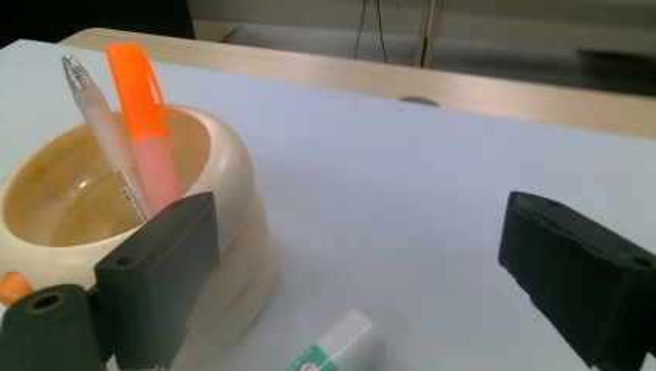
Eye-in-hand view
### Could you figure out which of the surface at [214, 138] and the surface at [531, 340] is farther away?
surface at [531, 340]

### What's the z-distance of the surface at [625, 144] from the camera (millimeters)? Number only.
264

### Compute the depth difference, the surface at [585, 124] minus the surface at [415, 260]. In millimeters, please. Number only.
112

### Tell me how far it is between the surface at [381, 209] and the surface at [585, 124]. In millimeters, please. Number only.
237

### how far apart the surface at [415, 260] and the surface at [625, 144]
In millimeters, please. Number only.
208

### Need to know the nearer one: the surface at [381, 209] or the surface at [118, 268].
surface at [118, 268]

